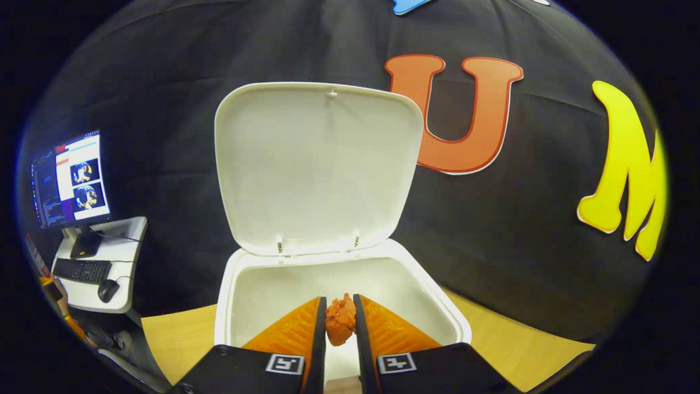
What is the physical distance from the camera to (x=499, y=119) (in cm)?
29.8

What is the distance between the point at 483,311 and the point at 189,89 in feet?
3.998

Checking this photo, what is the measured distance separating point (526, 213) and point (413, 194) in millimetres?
255

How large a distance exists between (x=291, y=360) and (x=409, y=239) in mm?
493

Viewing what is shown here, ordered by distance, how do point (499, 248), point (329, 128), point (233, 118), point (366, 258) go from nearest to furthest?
point (233, 118) → point (329, 128) → point (366, 258) → point (499, 248)

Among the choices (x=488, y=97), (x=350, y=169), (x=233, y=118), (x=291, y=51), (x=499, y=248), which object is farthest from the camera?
(x=291, y=51)

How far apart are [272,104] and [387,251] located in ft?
0.769

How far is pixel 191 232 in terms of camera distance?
753 mm

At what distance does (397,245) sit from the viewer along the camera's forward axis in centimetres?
28.4

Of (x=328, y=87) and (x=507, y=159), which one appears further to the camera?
(x=507, y=159)

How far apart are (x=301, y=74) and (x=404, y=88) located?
1.036ft

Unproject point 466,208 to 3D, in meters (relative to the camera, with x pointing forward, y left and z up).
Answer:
(0.393, -0.236, -0.025)

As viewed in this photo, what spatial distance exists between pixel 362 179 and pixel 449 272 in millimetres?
414

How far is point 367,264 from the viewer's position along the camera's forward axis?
0.272 meters

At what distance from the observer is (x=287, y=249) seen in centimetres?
24.2

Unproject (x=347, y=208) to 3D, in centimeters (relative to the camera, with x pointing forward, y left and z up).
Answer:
(23.9, 0.2, -1.4)

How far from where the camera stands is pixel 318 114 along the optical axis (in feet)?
0.590

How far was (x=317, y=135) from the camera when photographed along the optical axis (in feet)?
0.623

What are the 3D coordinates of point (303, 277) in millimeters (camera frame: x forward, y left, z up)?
(253, 58, -115)

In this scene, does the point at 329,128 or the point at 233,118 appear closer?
the point at 233,118

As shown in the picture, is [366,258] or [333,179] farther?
[366,258]

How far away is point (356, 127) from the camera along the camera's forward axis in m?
0.196

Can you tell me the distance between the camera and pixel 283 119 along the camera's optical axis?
17.3cm
